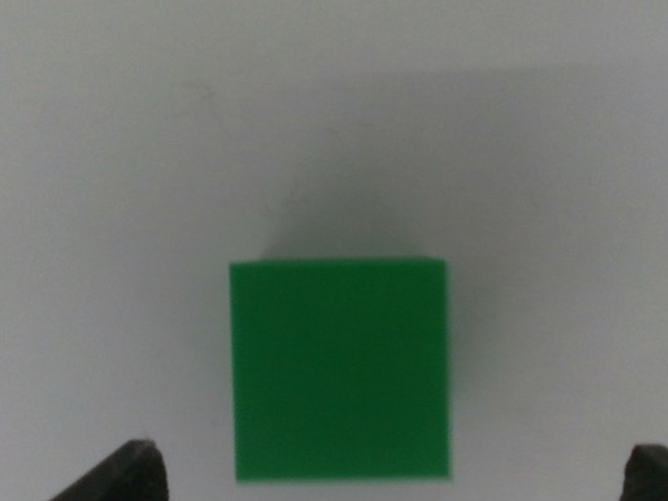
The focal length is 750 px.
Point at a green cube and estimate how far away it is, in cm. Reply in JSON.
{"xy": [339, 321], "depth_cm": 17.4}
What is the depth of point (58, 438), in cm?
22.1
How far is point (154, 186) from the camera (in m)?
0.219
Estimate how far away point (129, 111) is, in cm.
21.8
